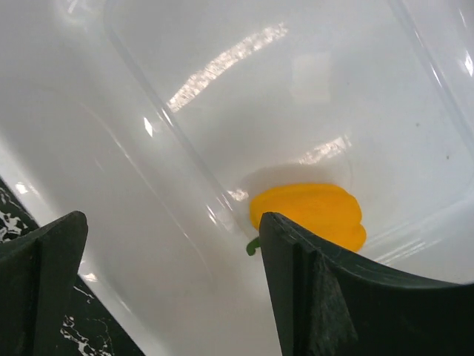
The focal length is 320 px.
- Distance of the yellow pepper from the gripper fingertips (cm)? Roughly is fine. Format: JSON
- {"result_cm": 14}
